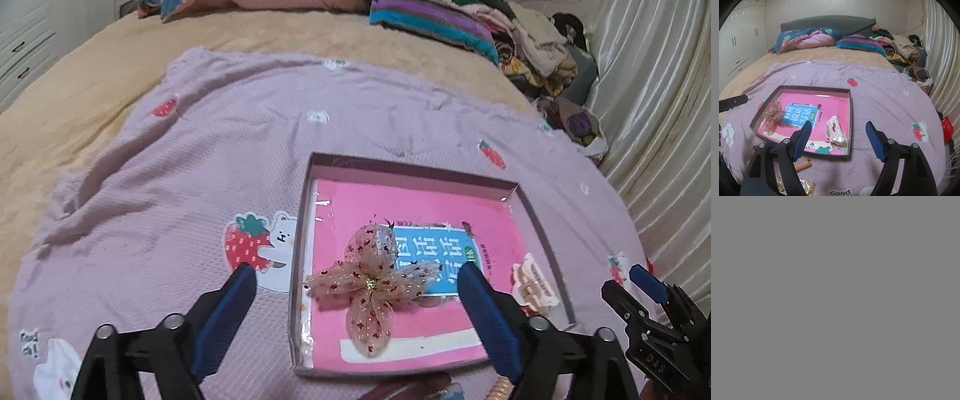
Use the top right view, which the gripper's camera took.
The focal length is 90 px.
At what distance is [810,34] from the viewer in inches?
40.45

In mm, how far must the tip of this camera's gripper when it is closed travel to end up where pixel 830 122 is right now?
105

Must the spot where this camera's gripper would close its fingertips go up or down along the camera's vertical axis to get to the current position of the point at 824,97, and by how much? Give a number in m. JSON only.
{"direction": "up", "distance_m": 0.043}

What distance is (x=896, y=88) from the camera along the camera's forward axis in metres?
0.399

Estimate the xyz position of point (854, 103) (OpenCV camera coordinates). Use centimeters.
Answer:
(5.5, 1.5, 31.6)

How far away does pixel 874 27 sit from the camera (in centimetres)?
133.5

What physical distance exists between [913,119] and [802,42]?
53.24 inches

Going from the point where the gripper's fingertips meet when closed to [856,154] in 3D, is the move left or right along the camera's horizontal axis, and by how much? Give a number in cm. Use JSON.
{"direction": "right", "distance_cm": 4.2}

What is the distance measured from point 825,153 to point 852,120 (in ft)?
0.407

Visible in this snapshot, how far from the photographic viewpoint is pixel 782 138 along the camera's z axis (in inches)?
8.17

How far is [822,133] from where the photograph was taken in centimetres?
23.5

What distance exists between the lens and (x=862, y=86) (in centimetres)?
39.5

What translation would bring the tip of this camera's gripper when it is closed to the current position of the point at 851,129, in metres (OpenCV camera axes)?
(0.029, 0.036, 0.083)

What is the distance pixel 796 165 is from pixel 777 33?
283.2cm

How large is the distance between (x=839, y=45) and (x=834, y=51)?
0.205 metres

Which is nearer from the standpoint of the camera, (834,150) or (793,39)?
(834,150)

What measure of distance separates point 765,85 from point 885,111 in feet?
1.874

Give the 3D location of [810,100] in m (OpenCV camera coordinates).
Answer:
(-0.105, 0.003, 0.331)

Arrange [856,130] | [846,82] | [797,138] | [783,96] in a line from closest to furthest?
[797,138]
[856,130]
[783,96]
[846,82]

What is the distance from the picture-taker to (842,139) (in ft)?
0.641

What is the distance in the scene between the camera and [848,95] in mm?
332

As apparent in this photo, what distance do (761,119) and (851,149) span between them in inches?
12.14

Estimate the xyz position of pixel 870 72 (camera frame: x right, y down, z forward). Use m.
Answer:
(0.185, -0.155, 0.509)

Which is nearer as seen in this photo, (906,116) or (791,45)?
(906,116)

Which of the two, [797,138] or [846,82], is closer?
[797,138]

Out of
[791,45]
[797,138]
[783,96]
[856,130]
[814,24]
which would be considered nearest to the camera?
[797,138]

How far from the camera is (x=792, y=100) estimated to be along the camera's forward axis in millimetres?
326
